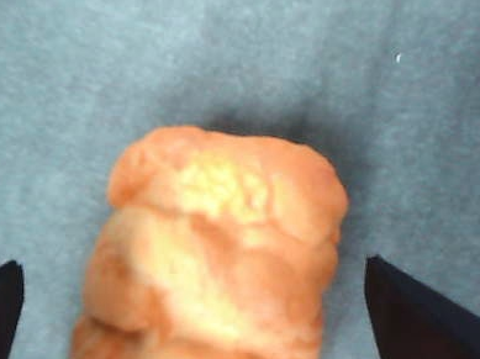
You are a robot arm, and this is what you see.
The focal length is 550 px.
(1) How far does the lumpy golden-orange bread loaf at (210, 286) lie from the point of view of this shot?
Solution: Approximately 4.4 inches.
